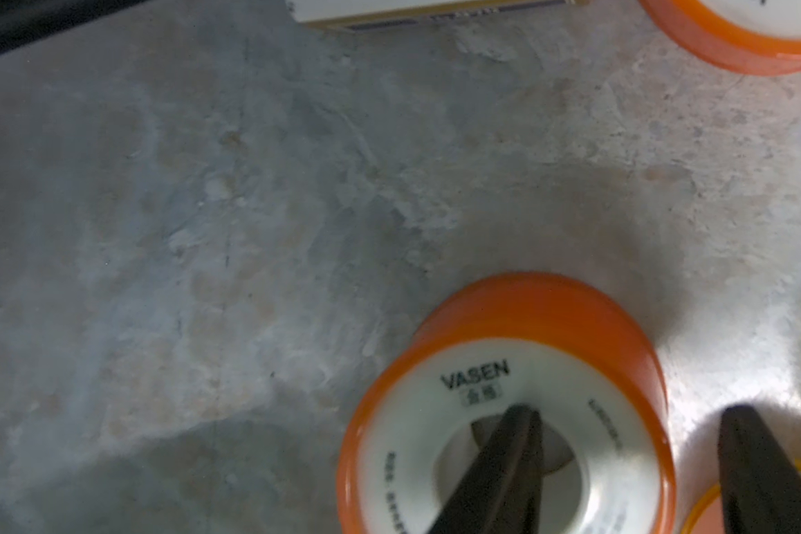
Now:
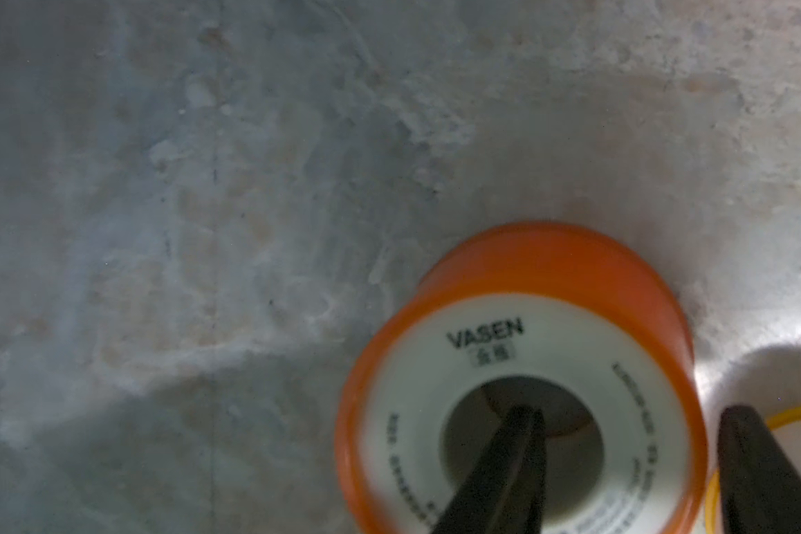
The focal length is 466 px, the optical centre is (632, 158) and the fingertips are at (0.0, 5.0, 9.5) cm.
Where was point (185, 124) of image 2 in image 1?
[202, 215]
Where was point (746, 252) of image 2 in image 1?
[704, 320]
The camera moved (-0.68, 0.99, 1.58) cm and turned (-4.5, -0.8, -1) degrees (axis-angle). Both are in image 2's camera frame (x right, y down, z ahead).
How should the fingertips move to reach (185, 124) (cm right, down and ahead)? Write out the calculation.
In image 1: (202, 215)
Lens distortion: small, but non-square pixels can throw off triangulation
Depth by eye ≈ 11.1 cm
Right of the camera = (x - centre x) * depth / focal length = (185 - 632) * 11.1 / 466 = -10.6 cm
Down from the camera = (y - centre y) * depth / focal length = (124 - 158) * 11.1 / 466 = -0.8 cm
From the fingertips = (right, down, depth) - fingertips = (-10.6, -0.8, 11.1) - (0.0, 5.0, 9.5) = (-10.6, -5.8, 1.6) cm
Between the fingers? no
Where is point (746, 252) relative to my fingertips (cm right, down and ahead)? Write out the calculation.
In image 1: (704, 320)
Lens distortion: small
With the camera's turn undone = (704, 320) rotated by (4.5, 0.8, 1) degrees = (706, 282)
Parallax in x = 706 - 746 = -40 px
Pixels from centre = 706 - 632 = 74 px
Depth = (focal length * move right - pixels from centre * move ahead) / parallax = (466 * (-0.68) - 74 * 1.58) / (-40) = (-316.88 - 116.92) / (-40) = -433.8 / (-40) = 10.8 cm
Right of the camera ≈ 2.6 cm
Down from the camera ≈ 2.0 cm
From the fingertips = (right, down, depth) - fingertips = (2.6, 2.0, 10.8) - (0.0, 5.0, 9.5) = (2.6, -3.0, 1.3) cm
Between the fingers? no
